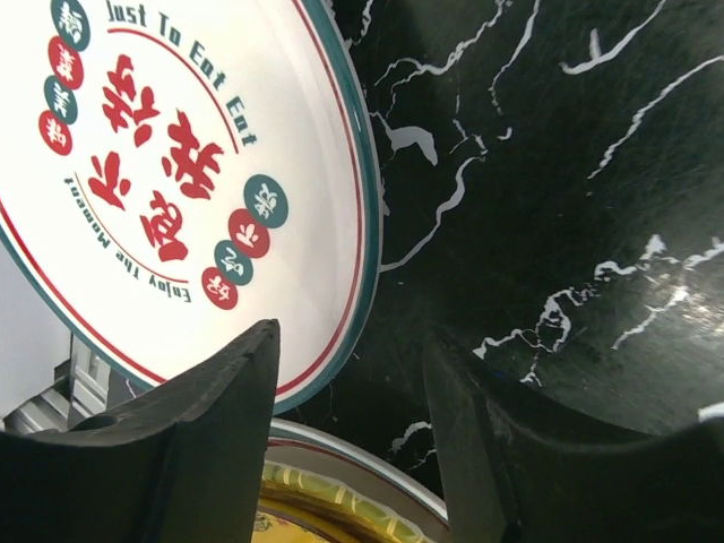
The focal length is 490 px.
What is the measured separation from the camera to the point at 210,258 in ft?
0.608

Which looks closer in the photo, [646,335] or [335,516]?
[646,335]

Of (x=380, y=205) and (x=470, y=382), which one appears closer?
(x=470, y=382)

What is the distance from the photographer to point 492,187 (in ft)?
0.432

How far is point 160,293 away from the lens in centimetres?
20.9

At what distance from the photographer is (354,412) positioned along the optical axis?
7.73 inches

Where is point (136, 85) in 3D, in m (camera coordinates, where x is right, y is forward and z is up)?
(-0.076, 0.164, 0.063)

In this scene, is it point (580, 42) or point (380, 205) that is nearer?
point (580, 42)

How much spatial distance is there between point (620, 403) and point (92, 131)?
8.07 inches

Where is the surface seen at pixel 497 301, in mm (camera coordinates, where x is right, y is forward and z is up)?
(40, 146, -9)

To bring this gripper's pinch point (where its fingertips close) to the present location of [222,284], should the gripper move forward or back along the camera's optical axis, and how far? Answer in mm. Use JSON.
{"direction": "forward", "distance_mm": 39}

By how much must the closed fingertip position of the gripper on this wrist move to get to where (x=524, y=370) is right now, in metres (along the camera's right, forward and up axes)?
(0.054, 0.002, -0.011)

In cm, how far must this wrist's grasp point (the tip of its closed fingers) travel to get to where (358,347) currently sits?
3.3

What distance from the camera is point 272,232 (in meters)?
0.164

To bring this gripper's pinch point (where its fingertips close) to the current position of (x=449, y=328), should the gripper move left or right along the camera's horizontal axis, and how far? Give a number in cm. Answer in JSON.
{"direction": "right", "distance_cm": 3.2}

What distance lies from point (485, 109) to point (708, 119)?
1.88 inches

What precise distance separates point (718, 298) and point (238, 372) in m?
0.114

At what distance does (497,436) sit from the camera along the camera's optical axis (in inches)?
2.81

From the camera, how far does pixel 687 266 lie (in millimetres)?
118

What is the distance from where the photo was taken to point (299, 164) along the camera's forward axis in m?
0.144

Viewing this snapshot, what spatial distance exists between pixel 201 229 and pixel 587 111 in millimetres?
132

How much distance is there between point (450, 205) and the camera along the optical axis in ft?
0.457

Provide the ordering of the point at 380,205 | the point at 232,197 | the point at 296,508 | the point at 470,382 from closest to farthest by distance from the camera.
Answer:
the point at 470,382 → the point at 380,205 → the point at 232,197 → the point at 296,508

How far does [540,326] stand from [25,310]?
327 millimetres

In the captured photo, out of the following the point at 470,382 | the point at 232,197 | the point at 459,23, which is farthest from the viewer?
the point at 232,197

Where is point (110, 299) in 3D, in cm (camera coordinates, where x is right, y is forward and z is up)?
(-11.4, 21.9, -1.3)

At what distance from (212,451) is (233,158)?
0.105 m
